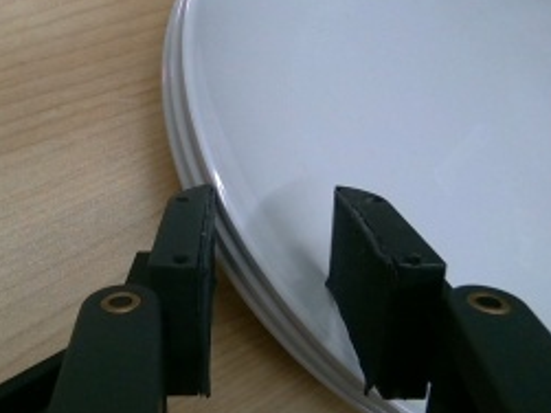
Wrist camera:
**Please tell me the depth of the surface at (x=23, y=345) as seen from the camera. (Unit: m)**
approx. 0.104 metres

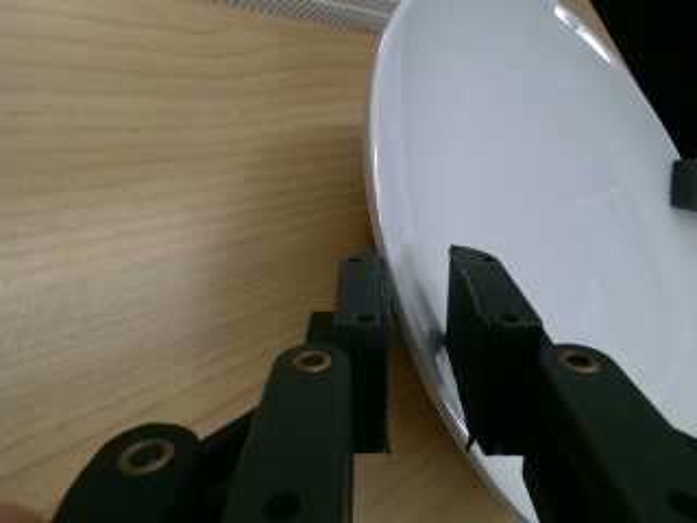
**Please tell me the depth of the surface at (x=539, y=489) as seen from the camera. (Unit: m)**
approx. 0.070 metres

